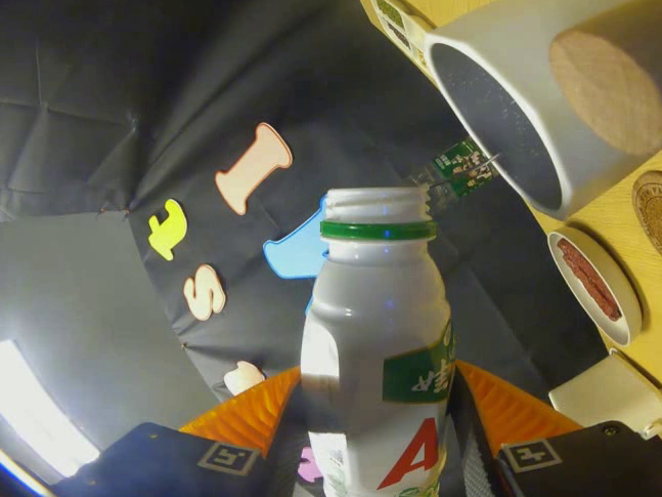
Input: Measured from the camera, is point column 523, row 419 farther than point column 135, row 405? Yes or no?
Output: no
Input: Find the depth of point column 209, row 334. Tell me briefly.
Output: Close to 43.7 inches.
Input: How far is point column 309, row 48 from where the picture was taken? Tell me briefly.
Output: Roughly 30.3 inches.
